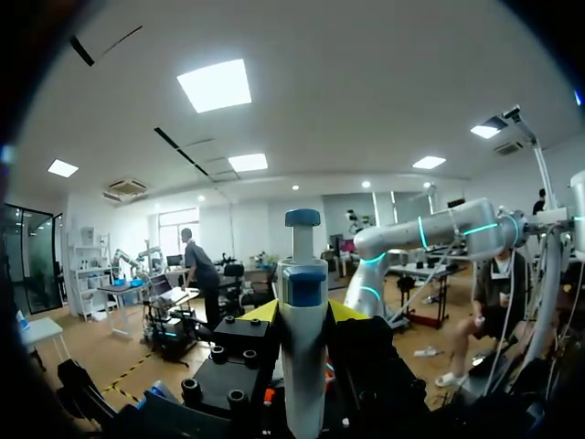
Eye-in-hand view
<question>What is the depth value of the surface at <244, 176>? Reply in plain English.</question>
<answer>From where the picture was taken, the surface at <244, 176> is about 370.8 cm away.</answer>
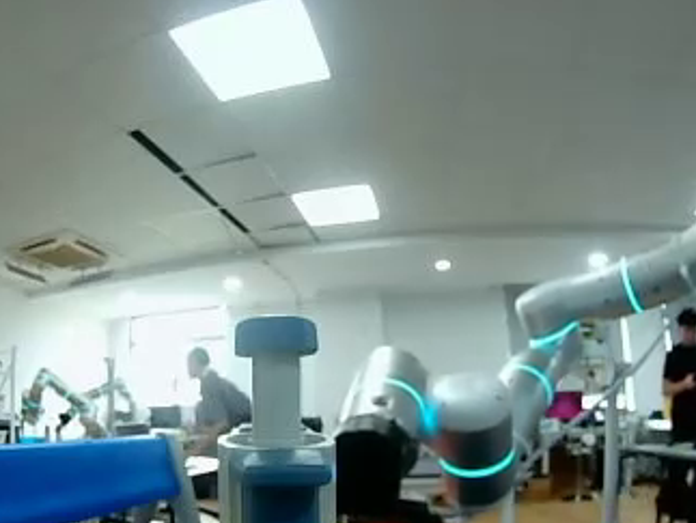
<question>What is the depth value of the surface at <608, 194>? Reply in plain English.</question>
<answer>From where the picture was taken, the surface at <608, 194> is about 343.7 cm away.</answer>
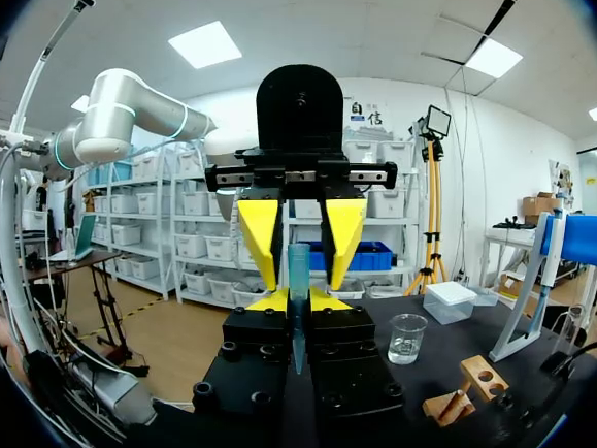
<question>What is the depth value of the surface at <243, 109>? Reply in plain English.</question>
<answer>From where the picture was taken, the surface at <243, 109> is about 234.8 cm away.</answer>
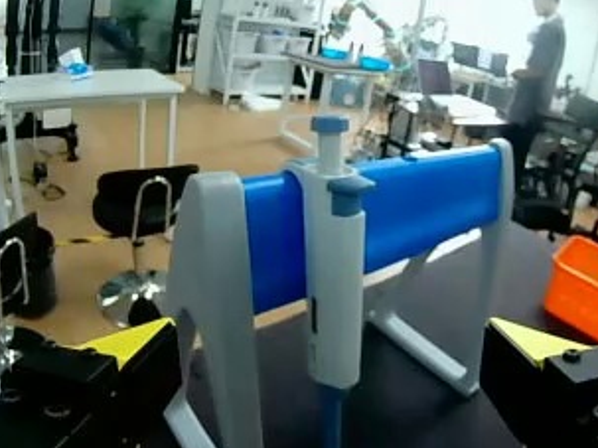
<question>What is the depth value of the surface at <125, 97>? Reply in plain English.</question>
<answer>From where the picture was taken, the surface at <125, 97> is about 149.2 cm away.</answer>
